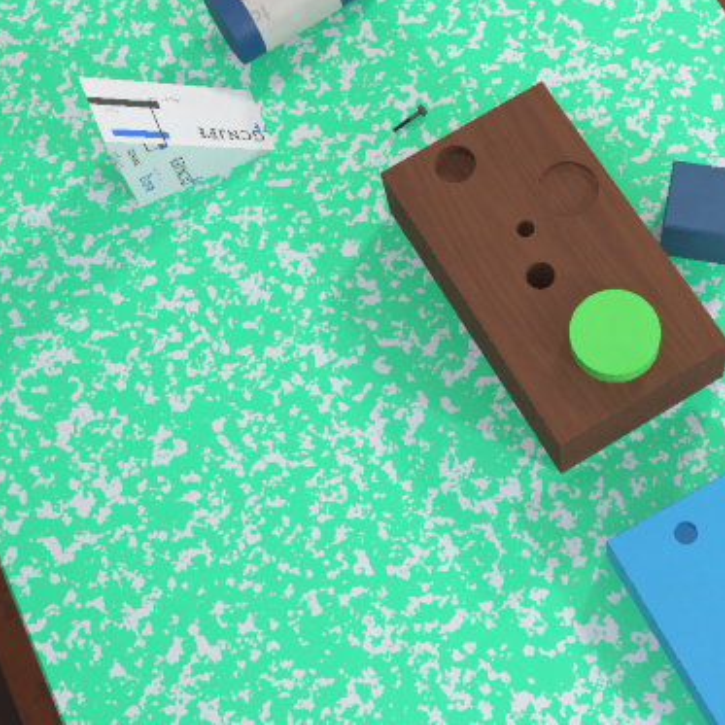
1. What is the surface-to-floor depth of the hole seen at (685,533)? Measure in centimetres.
0.8 centimetres
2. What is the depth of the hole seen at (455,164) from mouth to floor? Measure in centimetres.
1.0 centimetres
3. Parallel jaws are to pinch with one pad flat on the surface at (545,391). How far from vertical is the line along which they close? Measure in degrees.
0°
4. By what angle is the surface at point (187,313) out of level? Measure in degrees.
0°
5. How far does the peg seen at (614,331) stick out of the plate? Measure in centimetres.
1.2 centimetres
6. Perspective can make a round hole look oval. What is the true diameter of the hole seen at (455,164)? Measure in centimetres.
2.3 centimetres
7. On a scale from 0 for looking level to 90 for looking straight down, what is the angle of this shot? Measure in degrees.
70°
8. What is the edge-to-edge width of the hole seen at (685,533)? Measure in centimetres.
1.3 centimetres
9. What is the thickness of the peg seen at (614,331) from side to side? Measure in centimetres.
4.8 centimetres
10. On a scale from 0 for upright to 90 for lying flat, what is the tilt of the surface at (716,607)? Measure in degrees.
90°
